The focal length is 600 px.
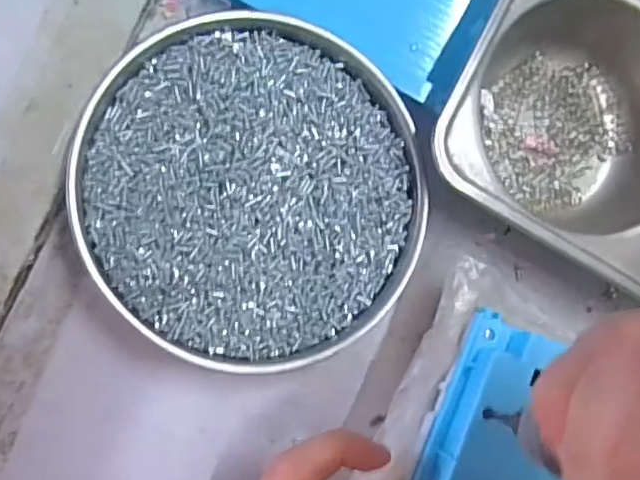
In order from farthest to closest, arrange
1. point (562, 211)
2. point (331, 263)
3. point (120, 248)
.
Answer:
point (562, 211) > point (331, 263) > point (120, 248)

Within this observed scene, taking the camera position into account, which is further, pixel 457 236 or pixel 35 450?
pixel 457 236

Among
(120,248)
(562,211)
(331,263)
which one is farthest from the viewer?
(562,211)

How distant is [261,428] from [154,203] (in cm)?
10.4

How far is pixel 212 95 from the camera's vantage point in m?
0.240

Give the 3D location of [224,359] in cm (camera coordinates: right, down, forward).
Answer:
(-3.8, 4.8, 23.5)

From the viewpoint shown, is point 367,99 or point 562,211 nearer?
point 367,99

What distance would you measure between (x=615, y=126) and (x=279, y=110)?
156mm

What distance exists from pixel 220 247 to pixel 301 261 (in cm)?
3.4

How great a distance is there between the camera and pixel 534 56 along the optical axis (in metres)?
0.284

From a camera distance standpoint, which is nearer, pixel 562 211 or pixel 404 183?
pixel 404 183

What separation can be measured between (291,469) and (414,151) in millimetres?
133

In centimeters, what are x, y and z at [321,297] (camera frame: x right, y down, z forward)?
(0.0, 2.4, 24.8)

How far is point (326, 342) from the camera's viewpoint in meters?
0.245

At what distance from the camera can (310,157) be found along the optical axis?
0.250 m

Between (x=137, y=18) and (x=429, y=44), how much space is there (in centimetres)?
12.2

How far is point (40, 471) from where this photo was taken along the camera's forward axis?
0.747ft

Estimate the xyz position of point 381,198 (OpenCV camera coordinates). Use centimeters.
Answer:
(2.5, -1.7, 25.3)

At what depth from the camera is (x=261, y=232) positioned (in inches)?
9.70

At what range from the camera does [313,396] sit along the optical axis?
0.255 m

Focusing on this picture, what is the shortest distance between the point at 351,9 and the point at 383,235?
0.099m

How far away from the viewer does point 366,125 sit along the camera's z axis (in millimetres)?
253

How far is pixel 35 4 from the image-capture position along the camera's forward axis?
0.238 m
